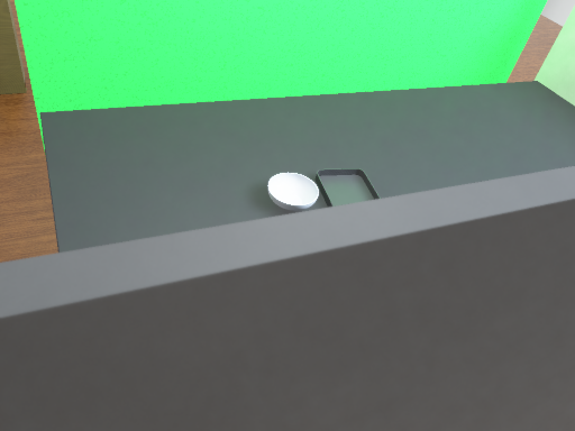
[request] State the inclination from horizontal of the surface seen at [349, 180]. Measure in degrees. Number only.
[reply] 3
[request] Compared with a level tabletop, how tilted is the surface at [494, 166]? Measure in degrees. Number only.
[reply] 0
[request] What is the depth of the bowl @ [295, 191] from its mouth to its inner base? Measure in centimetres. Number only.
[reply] 3.2
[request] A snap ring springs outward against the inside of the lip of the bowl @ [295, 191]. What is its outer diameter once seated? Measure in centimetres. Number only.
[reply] 9.4
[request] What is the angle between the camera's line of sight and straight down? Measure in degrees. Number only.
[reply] 49
